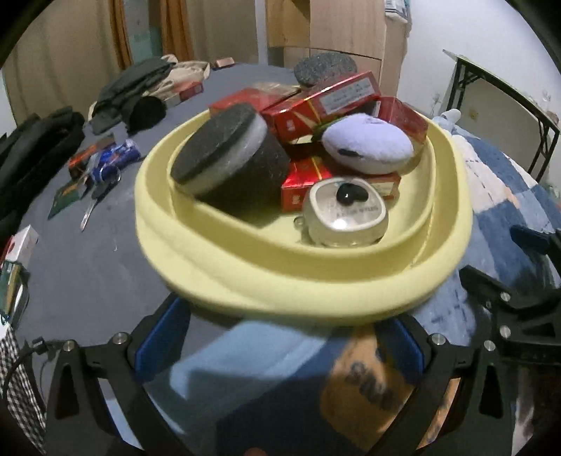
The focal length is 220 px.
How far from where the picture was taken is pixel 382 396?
7.1 cm

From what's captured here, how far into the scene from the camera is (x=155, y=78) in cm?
29.7

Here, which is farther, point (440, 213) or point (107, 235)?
point (107, 235)

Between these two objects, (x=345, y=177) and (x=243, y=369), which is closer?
(x=243, y=369)

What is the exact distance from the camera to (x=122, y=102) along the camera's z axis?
26.1 cm

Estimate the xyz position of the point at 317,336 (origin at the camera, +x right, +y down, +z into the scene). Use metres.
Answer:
(0.018, 0.047, 0.085)

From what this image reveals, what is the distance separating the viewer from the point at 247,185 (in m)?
0.10

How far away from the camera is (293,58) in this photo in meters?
1.52

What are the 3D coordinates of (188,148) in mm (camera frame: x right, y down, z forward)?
(-54, -49, 115)

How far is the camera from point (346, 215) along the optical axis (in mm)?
98

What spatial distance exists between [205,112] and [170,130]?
83mm

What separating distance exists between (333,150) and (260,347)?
106 mm

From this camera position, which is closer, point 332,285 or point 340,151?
point 332,285

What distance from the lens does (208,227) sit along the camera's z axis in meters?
0.11

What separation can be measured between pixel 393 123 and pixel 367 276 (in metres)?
0.10

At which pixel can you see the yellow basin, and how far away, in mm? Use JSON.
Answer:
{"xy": [302, 291], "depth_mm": 72}

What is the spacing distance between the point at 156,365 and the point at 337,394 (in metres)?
0.08

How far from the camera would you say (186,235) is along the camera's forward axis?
9.1cm
